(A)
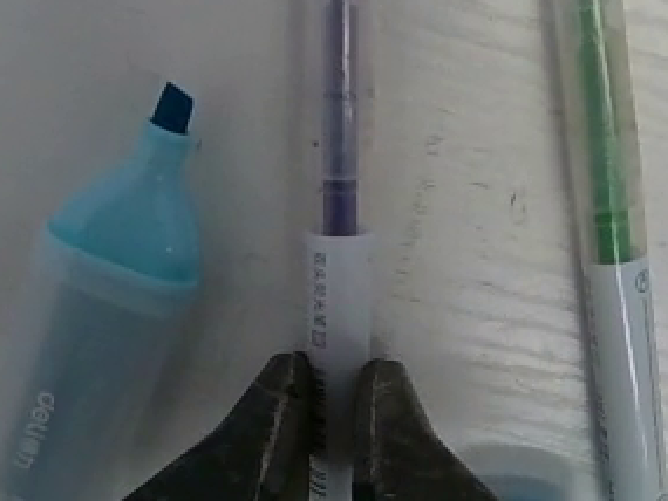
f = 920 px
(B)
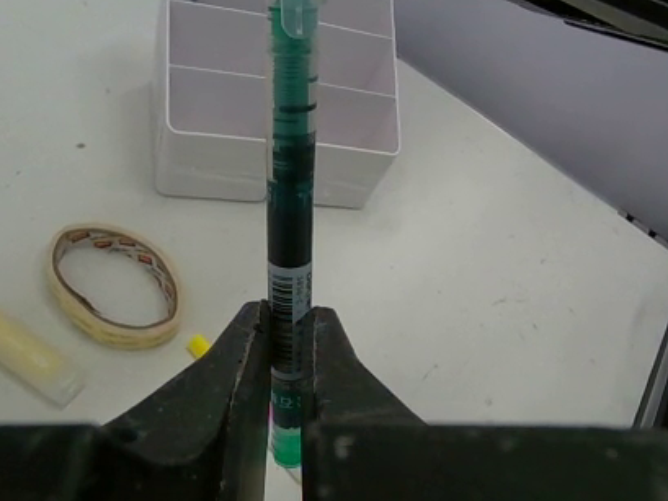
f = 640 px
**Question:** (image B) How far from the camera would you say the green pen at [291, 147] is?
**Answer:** 11.5 centimetres

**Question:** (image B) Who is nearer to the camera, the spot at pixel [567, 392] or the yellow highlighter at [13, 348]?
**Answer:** the yellow highlighter at [13, 348]

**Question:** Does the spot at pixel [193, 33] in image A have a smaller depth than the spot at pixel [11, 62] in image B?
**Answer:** yes

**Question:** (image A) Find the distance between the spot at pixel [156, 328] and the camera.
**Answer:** 13.9 centimetres

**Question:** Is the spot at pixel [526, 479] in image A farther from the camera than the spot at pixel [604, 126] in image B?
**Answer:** no

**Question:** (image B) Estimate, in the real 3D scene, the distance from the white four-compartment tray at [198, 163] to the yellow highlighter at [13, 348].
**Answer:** 18.5 centimetres

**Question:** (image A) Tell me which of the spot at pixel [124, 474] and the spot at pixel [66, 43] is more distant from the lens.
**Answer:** the spot at pixel [66, 43]

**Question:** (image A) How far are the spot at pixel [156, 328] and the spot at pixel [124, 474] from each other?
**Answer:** 4.6 centimetres

